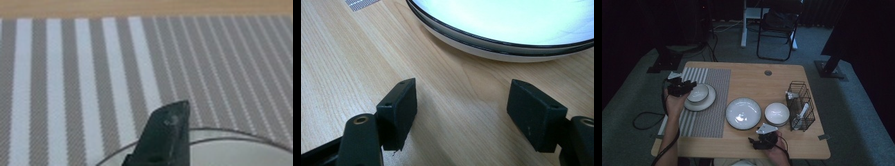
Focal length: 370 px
(1) What's the camera's distance to the spot at pixel (180, 28) in metres? A rough figure will do. Number only.
Solution: 0.35
(2) State how much farther from the camera the spot at pixel (55, 19) is than the spot at pixel (225, 124). (Unit: metres) A rough figure will do. Number only.
Solution: 0.07
(3) Quick one: the spot at pixel (108, 86) nearer the lens than the spot at pixel (96, 161)?
Solution: No.
